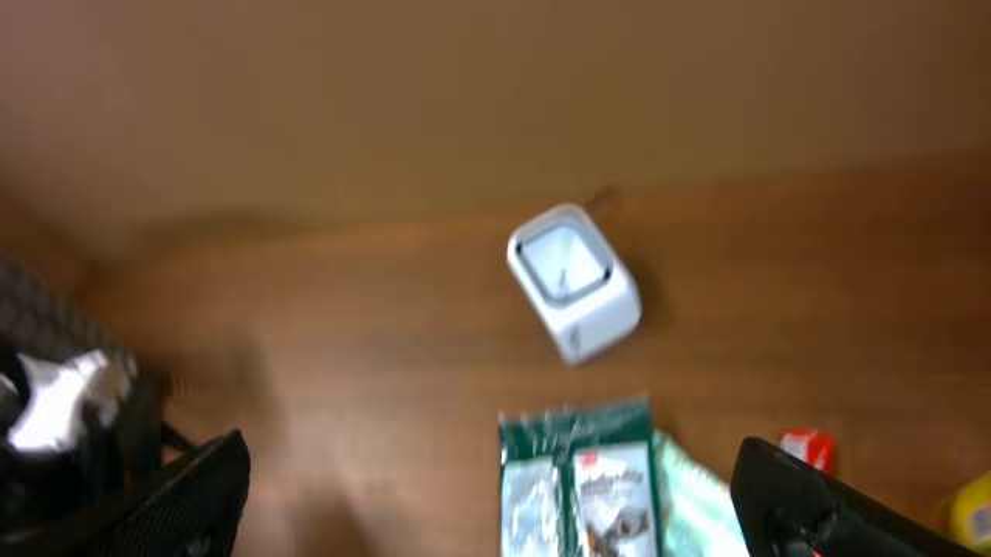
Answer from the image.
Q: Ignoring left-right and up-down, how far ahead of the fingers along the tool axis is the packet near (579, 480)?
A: Moving straight along its axis, the tool tip reaches the level of the packet near (579, 480) after 22.7 cm.
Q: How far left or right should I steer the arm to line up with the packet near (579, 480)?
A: The sideways correction needed to align the end effector with the packet near (579, 480) is 7.0 cm right.
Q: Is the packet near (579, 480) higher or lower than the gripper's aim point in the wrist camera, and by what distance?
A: The tool-frame vertical offset from the gripper line to the packet near (579, 480) comes out to 24.5 cm down.
